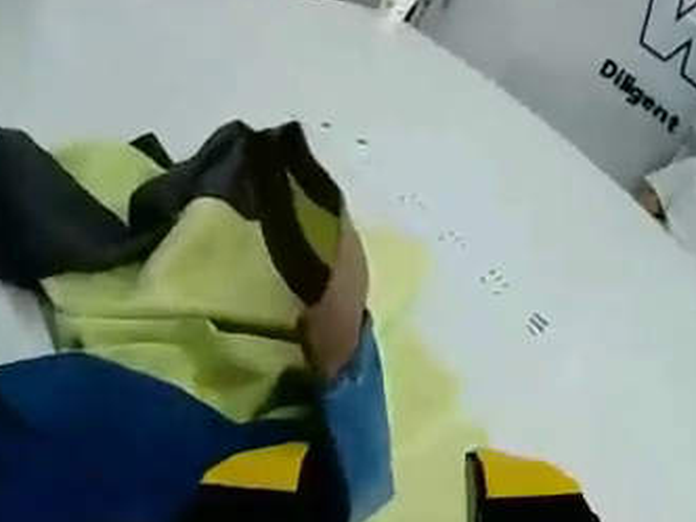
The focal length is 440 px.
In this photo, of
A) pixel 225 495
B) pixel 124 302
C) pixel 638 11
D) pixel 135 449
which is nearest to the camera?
pixel 225 495

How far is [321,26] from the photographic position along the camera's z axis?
0.609 meters

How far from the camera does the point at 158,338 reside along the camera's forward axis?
0.151 m

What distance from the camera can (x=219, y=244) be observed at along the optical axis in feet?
0.566

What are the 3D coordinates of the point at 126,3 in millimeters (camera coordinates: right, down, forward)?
(-270, -302, 413)

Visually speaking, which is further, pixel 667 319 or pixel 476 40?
pixel 476 40

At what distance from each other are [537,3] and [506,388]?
100.29 inches

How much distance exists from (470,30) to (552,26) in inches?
19.42

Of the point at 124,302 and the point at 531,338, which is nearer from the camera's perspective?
the point at 124,302

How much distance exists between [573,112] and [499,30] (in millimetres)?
642

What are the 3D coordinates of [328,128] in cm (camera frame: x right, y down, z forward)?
(-1.8, -11.2, 36.5)

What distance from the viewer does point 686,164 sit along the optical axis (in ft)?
3.797

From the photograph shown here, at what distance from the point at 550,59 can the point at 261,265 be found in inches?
100.61

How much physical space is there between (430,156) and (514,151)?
7.79 inches

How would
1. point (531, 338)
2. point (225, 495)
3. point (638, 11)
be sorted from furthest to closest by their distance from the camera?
1. point (638, 11)
2. point (531, 338)
3. point (225, 495)

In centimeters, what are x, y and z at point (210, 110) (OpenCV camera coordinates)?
(-10.7, -11.5, 31.5)

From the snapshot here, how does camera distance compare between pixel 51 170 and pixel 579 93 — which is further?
pixel 579 93

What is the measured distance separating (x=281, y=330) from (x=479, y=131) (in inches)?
18.47

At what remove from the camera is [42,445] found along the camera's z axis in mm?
98

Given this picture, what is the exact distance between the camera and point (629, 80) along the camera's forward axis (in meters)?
1.908

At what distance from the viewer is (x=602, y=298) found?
1.190 feet

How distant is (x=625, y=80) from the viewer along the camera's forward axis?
1923mm

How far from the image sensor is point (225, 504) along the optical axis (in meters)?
0.078
